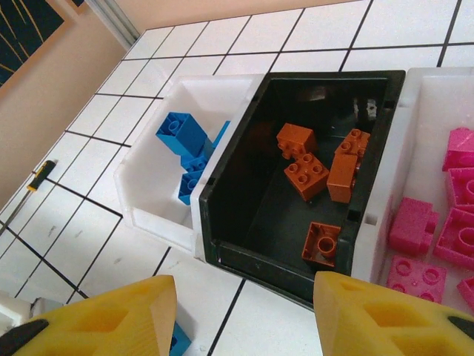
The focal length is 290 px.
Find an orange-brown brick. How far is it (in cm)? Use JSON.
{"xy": [306, 173], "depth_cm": 27.1}
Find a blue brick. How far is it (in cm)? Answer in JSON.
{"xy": [180, 133], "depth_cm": 29.9}
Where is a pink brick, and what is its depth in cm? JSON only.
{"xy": [455, 245], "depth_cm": 19.4}
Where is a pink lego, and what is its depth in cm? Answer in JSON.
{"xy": [412, 277], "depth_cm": 19.4}
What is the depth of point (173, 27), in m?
0.621
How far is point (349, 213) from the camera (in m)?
0.177
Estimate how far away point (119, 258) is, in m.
0.348
